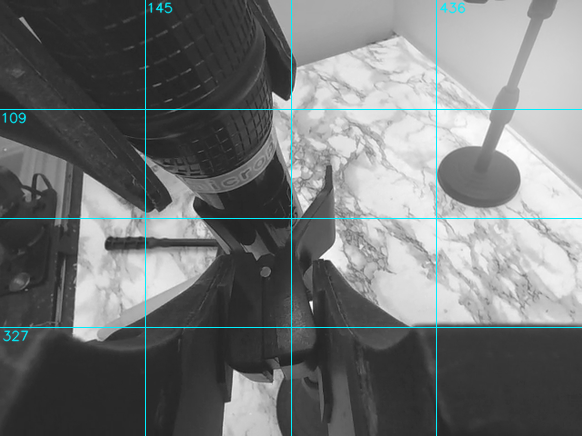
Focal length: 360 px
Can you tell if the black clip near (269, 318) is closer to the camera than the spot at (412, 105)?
Yes
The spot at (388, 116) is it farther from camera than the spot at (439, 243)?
Yes
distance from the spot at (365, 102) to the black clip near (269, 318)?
Approximately 62 cm
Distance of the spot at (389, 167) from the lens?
Approximately 56 cm
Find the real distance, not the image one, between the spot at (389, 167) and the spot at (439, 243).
Approximately 15 cm
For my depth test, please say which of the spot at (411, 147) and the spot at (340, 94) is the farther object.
The spot at (340, 94)
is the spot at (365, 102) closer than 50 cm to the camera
No
